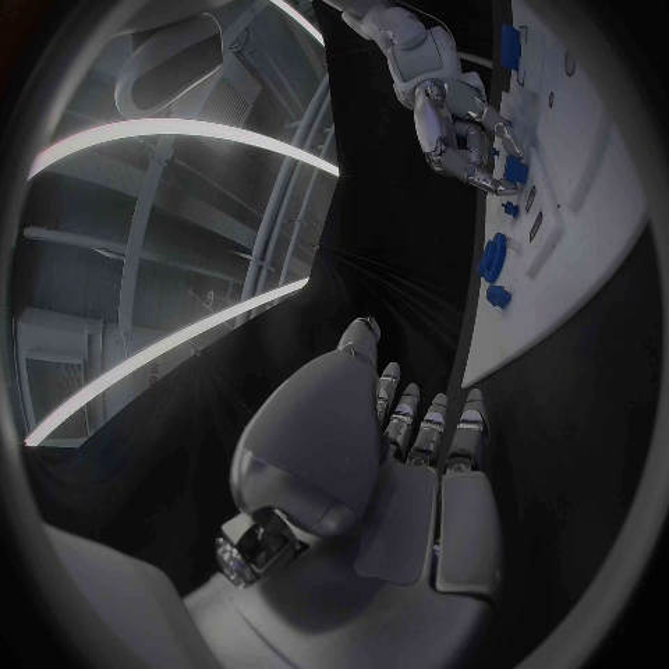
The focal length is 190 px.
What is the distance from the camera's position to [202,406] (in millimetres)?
629

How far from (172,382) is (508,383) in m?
1.038

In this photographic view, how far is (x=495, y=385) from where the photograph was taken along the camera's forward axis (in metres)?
0.123

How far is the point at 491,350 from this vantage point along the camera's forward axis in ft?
0.464

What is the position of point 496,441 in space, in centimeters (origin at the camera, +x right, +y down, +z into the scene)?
(10.5, 5.6, 9.3)

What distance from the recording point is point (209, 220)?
172.9 centimetres

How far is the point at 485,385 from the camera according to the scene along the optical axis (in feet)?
0.471

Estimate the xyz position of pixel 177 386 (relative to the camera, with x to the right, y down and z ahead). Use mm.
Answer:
(-703, 180, 653)

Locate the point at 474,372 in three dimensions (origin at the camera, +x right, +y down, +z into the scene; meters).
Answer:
(0.141, 0.031, 0.167)

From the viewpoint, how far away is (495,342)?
136 millimetres

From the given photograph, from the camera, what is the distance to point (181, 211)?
1.412 metres

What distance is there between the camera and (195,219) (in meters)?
1.577

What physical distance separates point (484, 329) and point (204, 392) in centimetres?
89.7

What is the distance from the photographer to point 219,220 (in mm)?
1843
